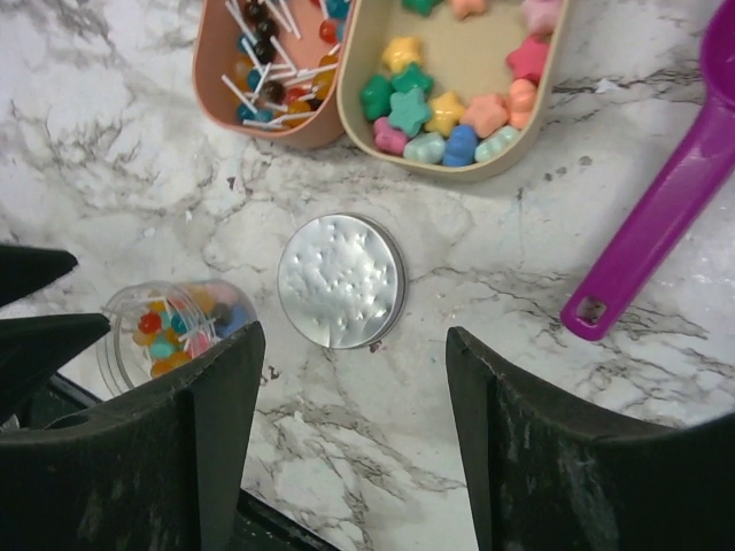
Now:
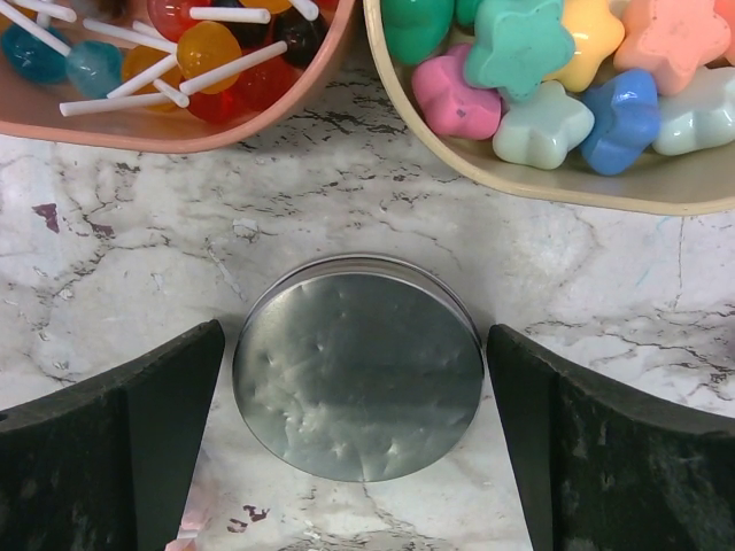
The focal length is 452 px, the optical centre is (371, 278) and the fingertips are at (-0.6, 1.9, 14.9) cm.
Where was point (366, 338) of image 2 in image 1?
[343, 252]
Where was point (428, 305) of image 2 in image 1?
[373, 238]
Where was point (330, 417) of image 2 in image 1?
[320, 298]
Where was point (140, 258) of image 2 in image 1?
[259, 206]
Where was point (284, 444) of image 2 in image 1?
[295, 313]
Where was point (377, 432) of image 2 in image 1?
[341, 313]
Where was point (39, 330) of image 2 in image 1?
[209, 237]
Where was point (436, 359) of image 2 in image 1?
[375, 270]
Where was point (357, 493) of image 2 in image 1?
[330, 370]
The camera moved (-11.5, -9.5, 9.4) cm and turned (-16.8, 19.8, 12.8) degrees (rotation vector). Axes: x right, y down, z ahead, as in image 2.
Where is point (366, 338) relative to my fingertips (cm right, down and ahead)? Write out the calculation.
Same point in image 1: (343, 252)
Lens distortion: small
Without the rotation = (343, 252) rotated by (16.8, -19.8, -12.8) degrees = (146, 131)
Disparity in x = 146 - 366 = -220 px
Pixels from centre = 146 - 371 = -225 px
Depth = (focal length * move right - pixels from centre * move ahead) / disparity = (452 * (-11.5) - (-225) * 9.4) / (-220) = (-5198 - (-2115)) / (-220) = -3083 / (-220) = 14.0 cm
Right of the camera = (x - centre x) * depth / focal length = (366 - 371) * 14.0 / 452 = -0.2 cm
Down from the camera = (y - centre y) * depth / focal length = (338 - 278) * 14.0 / 452 = 1.9 cm
Offset = (right, down, depth) - fingertips = (-0.2, 1.9, 14.0) - (-0.6, 1.9, 14.9) = (0.4, 0.0, -0.9) cm
Between the fingers? yes
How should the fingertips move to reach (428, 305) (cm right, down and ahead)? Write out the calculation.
Same point in image 1: (373, 238)
Lens distortion: small
Without the rotation = (373, 238) rotated by (16.8, -19.8, -12.8) degrees = (177, 109)
Disparity in x = 177 - 428 = -251 px
Pixels from centre = 177 - 371 = -194 px
Depth = (focal length * move right - pixels from centre * move ahead) / disparity = (452 * (-11.5) - (-194) * 9.4) / (-251) = (-5198 - (-1823.6)) / (-251) = -3374.4 / (-251) = 13.4 cm
Right of the camera = (x - centre x) * depth / focal length = (428 - 371) * 13.4 / 452 = 1.7 cm
Down from the camera = (y - centre y) * depth / focal length = (305 - 278) * 13.4 / 452 = 0.8 cm
Offset = (right, down, depth) - fingertips = (1.7, 0.8, 13.4) - (-0.6, 1.9, 14.9) = (2.3, -1.1, -1.5) cm
Between the fingers? maybe
